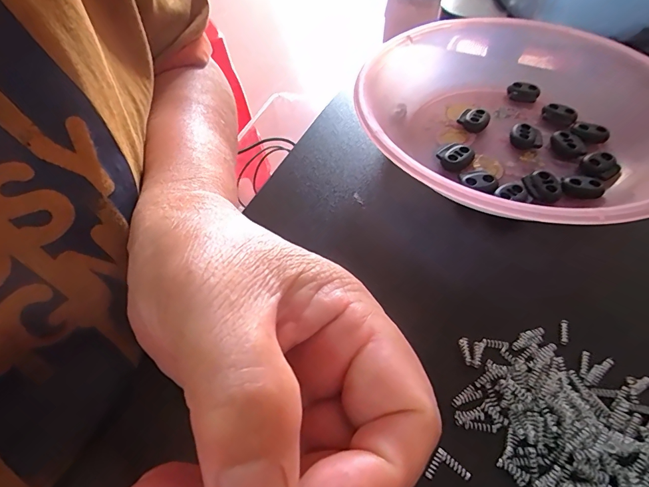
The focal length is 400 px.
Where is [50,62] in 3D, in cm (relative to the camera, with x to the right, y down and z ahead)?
(-9.3, -6.1, 13.6)

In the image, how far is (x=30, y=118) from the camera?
0.134 metres

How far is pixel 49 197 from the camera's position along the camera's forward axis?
0.448ft

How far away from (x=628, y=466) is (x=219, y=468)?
146 mm

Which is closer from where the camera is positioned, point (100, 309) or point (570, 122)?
point (100, 309)

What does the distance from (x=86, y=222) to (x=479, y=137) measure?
0.764ft

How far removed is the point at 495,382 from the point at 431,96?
0.207 metres

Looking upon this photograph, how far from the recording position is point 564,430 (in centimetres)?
14.8

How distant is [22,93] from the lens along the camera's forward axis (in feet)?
0.433

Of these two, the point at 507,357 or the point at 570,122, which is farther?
the point at 570,122

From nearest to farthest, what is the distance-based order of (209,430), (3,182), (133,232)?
(209,430), (3,182), (133,232)

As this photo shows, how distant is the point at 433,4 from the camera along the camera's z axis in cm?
113.9

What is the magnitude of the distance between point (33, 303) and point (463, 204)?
199 mm

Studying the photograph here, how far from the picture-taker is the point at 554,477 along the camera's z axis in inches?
5.60

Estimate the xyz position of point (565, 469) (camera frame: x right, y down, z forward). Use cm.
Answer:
(8.7, 8.1, 14.3)

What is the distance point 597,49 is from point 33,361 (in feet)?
1.225

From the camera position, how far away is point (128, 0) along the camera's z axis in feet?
0.616

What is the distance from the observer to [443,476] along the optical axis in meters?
0.147

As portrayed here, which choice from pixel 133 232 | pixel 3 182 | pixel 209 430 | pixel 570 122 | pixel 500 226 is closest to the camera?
pixel 209 430

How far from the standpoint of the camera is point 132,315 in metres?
0.150

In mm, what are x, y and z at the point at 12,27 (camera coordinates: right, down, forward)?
(-100, -70, 129)

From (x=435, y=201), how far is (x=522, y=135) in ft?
0.241

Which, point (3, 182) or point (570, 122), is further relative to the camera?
point (570, 122)
